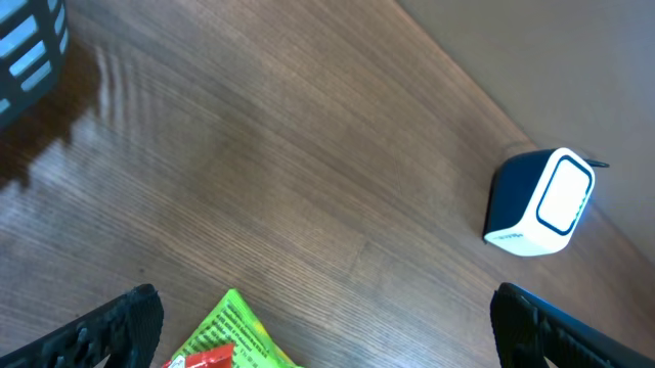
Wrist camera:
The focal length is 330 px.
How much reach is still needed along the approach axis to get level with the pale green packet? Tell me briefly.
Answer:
Around 3.7 in to go.
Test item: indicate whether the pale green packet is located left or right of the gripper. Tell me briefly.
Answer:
Should be left.
